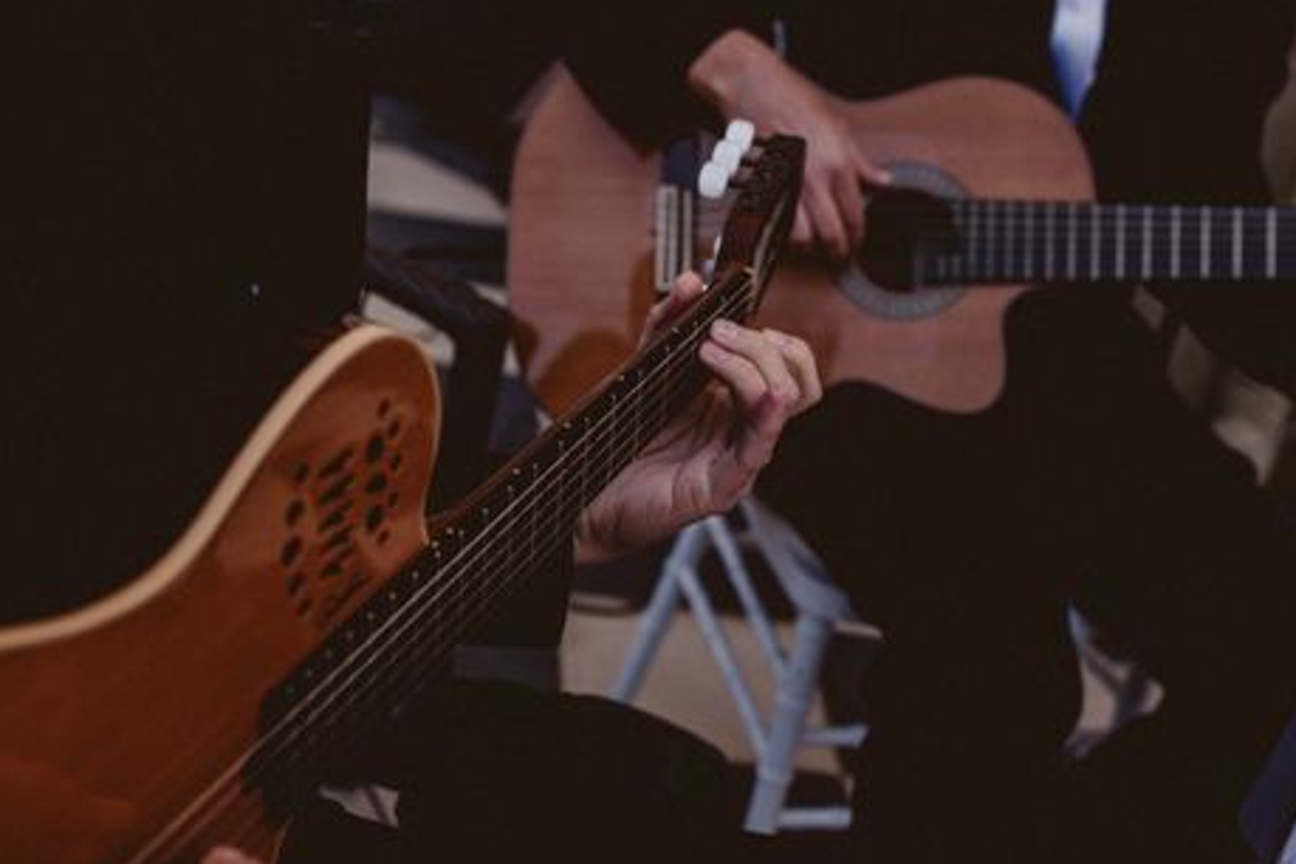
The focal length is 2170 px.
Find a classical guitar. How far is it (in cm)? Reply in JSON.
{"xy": [199, 653], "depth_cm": 115.1}
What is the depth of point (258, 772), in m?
1.216
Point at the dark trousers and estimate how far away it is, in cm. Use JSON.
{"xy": [1012, 664], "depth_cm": 188.5}
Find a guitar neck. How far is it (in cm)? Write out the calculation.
Location: (478, 557)
Opposite edges: (252, 783), (755, 280)
Span in pixels = √((755 - 252)² + (783 - 280)²) = 711 px
Actual span ≈ 43.7 cm
Distance from the camera = focal length · actual span / span in pixels = 2170 · 43.7 / 711 = 133.4 cm
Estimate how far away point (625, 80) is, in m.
2.078
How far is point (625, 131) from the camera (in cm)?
208.0
